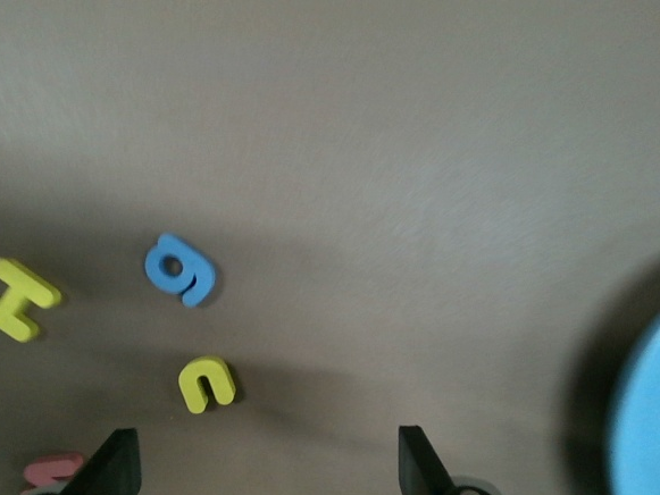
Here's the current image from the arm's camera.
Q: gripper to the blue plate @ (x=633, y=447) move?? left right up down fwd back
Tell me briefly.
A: Travel 166 mm right, 25 mm down and 33 mm forward.
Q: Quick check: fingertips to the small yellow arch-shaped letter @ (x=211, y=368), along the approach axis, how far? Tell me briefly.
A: 45 mm or so.
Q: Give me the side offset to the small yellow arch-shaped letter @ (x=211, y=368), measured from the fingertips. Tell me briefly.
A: For the small yellow arch-shaped letter @ (x=211, y=368): 30 mm left.
